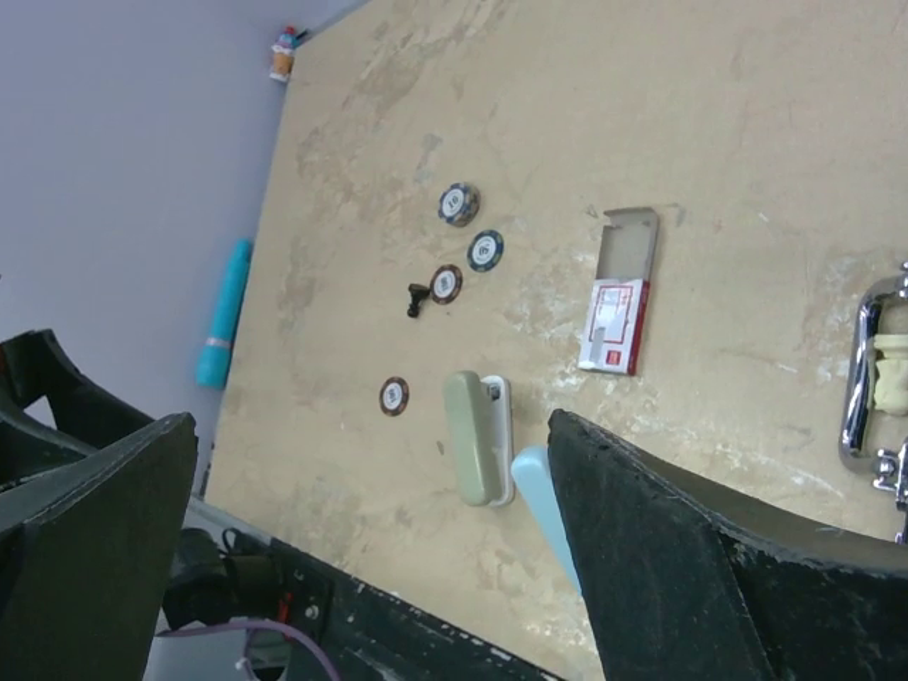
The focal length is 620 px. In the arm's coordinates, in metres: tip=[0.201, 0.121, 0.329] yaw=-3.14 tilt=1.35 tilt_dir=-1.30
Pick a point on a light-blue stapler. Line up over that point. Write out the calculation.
Light-blue stapler: at (536, 491)
Going straight down, the gripper lands at: (806, 546)
Gap right in the image ≈ -0.117 m
Gap up in the image ≈ 0.038 m
Image right, in the arm's axes = (cos(yaw), sin(yaw)) = (cos(-3.14), sin(-3.14)) = (-1.000, -0.002)
Image up, in the arm's axes = (-sin(yaw), cos(yaw)) = (0.002, -1.000)
Move = gap right × image right + gap up × image up = -0.117 × (-1.000, -0.002) + 0.038 × (0.002, -1.000) = (0.117, -0.038) m
New position = tip + move = (0.201, 0.121) + (0.117, -0.038) = (0.318, 0.083) m
Distance to move = √(0.117² + (-0.038)²) = 0.123 m
Lined up already (within 0.02 m)? 0.123 ≥ 0.02, so no
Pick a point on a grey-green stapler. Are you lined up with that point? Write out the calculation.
Grey-green stapler: at (475, 434)
Going straight down, the gripper lands at: (806, 546)
Gap right in the image ≈ -0.187 m
Gap up in the image ≈ 0.095 m
Image right, in the arm's axes = (cos(yaw), sin(yaw)) = (cos(-3.14), sin(-3.14)) = (-1.000, -0.002)
Image up, in the arm's axes = (-sin(yaw), cos(yaw)) = (0.002, -1.000)
Move = gap right × image right + gap up × image up = -0.187 × (-1.000, -0.002) + 0.095 × (0.002, -1.000) = (0.187, -0.095) m
New position = tip + move = (0.201, 0.121) + (0.187, -0.095) = (0.388, 0.026) m
Distance to move = √(0.187² + (-0.095)²) = 0.210 m
Lined up (within 0.02 m)? 0.210 ≥ 0.02, so no
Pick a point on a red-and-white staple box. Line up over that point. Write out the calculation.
Red-and-white staple box: at (619, 305)
Going straight down, the gripper lands at: (806, 546)
Gap right in the image ≈ -0.070 m
Gap up in the image ≈ 0.170 m
Image right, in the arm's axes = (cos(yaw), sin(yaw)) = (cos(-3.14), sin(-3.14)) = (-1.000, -0.002)
Image up, in the arm's axes = (-sin(yaw), cos(yaw)) = (0.002, -1.000)
Move = gap right × image right + gap up × image up = -0.070 × (-1.000, -0.002) + 0.170 × (0.002, -1.000) = (0.070, -0.170) m
New position = tip + move = (0.201, 0.121) + (0.070, -0.170) = (0.271, -0.049) m
Distance to move = √(0.070² + (-0.170)²) = 0.184 m
Lined up already (within 0.02 m)? 0.184 ≥ 0.02, so no
